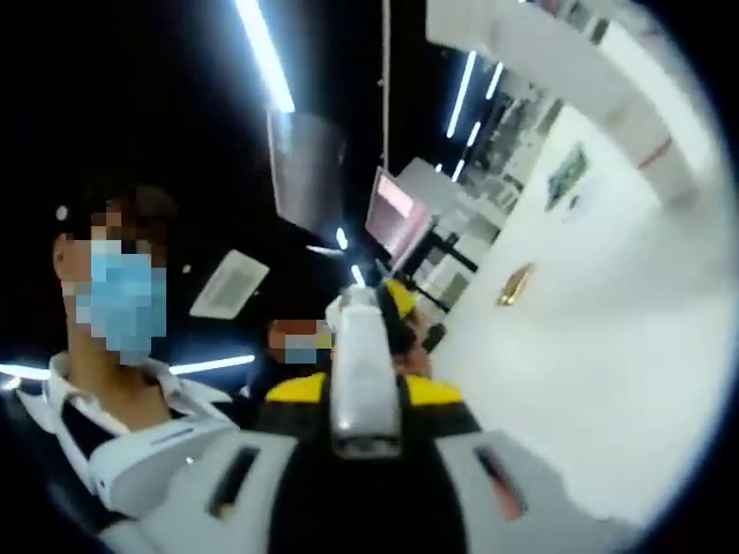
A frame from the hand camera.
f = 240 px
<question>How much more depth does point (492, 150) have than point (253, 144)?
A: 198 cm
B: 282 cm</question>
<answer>A</answer>
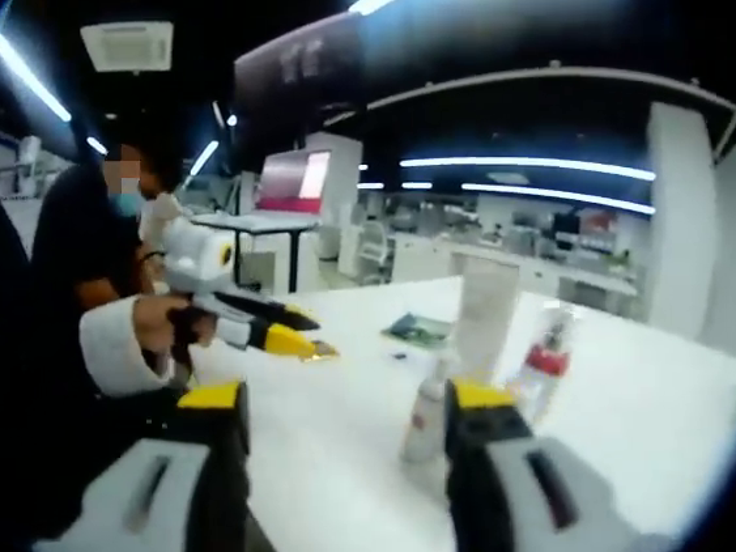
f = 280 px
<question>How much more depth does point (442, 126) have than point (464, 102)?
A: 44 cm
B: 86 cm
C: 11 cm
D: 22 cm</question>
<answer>B</answer>
